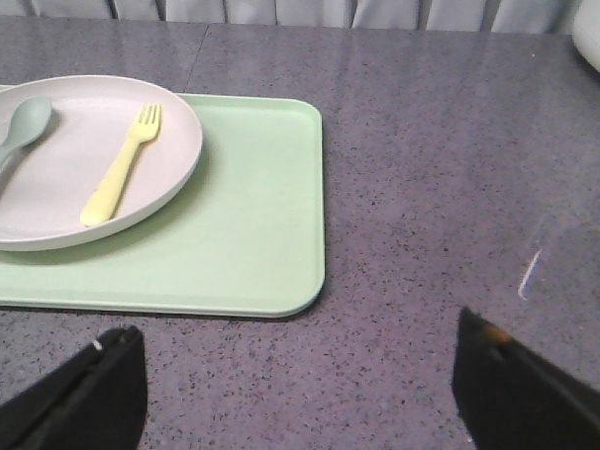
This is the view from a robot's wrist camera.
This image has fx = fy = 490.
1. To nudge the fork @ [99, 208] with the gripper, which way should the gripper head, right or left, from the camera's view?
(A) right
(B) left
B
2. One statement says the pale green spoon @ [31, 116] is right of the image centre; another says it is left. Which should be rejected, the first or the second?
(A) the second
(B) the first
B
